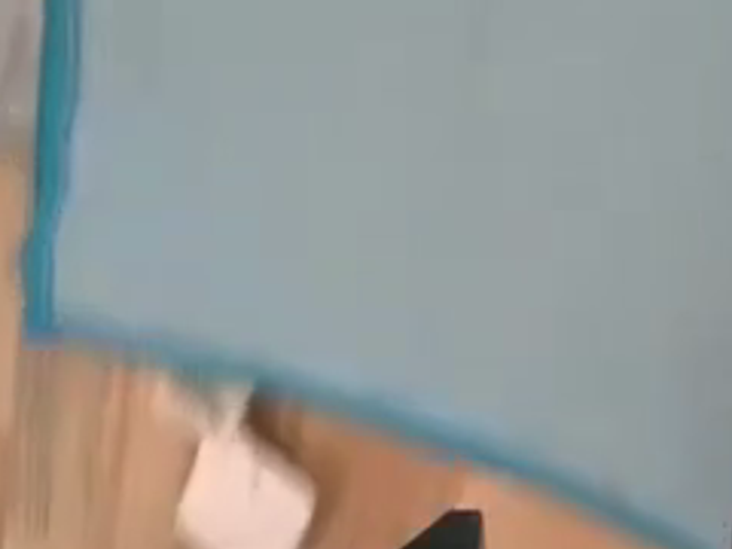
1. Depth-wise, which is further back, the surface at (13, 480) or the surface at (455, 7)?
The surface at (13, 480).
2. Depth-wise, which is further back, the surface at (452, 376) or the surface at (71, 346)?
The surface at (71, 346).
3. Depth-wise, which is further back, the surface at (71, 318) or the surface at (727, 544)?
The surface at (71, 318).
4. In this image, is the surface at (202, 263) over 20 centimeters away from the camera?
Yes.
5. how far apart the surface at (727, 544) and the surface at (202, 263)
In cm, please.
About 13.9 centimeters.
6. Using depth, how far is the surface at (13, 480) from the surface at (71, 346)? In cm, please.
About 5.5 centimeters.
